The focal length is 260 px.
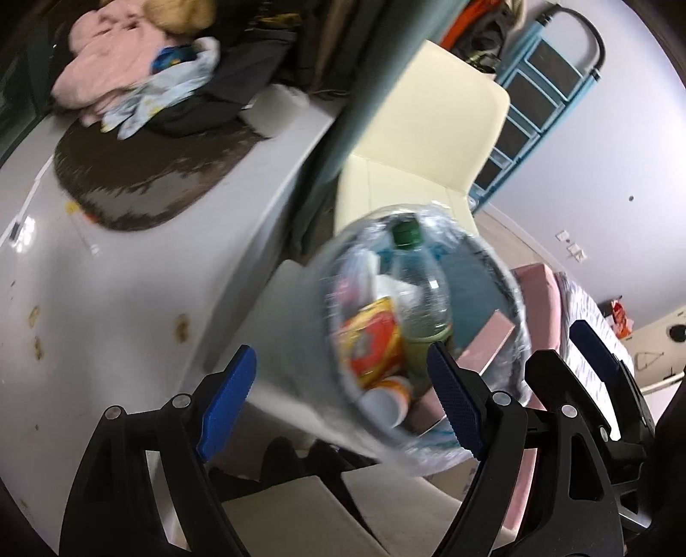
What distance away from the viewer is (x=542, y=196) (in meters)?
1.266

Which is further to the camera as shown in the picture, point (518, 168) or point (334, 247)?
point (518, 168)

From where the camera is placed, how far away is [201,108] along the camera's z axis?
0.870ft

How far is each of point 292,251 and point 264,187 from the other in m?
0.574

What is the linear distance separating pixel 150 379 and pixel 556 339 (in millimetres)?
983

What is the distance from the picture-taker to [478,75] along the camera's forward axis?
17.91 inches

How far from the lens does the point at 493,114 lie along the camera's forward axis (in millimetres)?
524

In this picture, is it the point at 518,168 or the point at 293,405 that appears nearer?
the point at 293,405

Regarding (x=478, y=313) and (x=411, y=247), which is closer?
(x=411, y=247)

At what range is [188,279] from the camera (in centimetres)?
26.2

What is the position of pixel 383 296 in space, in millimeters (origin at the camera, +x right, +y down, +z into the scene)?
(43, 18, 271)

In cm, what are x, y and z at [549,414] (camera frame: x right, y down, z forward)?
(7.8, 5.1, 6.6)

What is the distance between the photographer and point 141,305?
0.758 ft

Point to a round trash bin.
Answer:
(300,386)

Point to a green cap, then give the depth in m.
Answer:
(407, 233), 0.244 m

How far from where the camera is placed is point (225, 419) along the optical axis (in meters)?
0.077

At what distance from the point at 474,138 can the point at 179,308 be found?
2.515 feet

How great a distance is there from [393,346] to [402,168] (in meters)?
0.569

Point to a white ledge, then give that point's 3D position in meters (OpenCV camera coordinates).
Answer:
(142, 279), at (-0.229, 0.001, 0.241)

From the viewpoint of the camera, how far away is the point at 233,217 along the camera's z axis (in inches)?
12.19

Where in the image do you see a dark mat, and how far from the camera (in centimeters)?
(146,172), 24.9 centimeters
